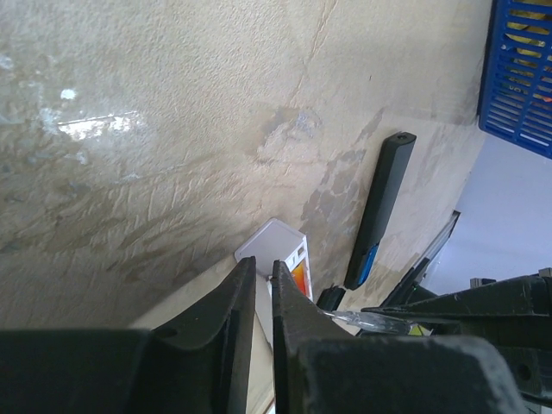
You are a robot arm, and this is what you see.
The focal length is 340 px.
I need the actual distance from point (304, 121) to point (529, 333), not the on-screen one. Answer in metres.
Roughly 0.167 metres.

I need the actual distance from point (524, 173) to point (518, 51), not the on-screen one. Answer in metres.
Roughly 0.413 metres.

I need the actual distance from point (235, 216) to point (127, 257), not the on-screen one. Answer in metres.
Roughly 0.050 metres.

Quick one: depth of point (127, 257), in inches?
4.4 inches from the camera.

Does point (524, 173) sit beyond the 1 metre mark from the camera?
no

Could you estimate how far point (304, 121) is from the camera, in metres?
Point (304, 121) sits about 0.157 metres away.

